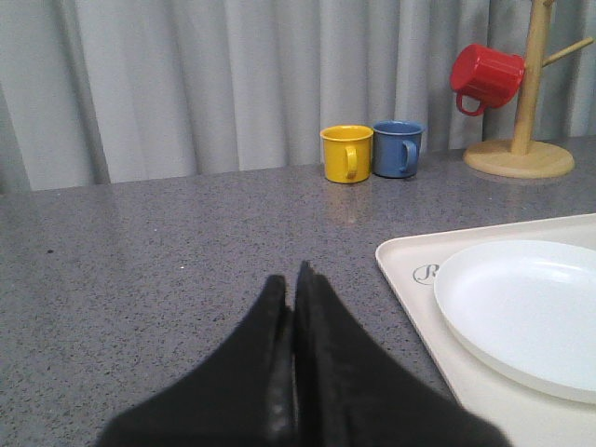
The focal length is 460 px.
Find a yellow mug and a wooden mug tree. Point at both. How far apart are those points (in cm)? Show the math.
Yellow mug: pixel (346, 143), depth: about 62.8 cm
Wooden mug tree: pixel (520, 157), depth: about 68.5 cm
Offset across the image: about 26.4 cm
Depth offset = 68.5 - 62.8 = 5.7 cm
Distance = sqrt(offset across the image^2 + depth offset^2) = sqrt(26.4^2 + 5.7^2) = 27.0 cm
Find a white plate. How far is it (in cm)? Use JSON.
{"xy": [516, 300], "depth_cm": 38.8}
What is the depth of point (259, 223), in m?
0.555
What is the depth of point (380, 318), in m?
0.380
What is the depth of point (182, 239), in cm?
52.9
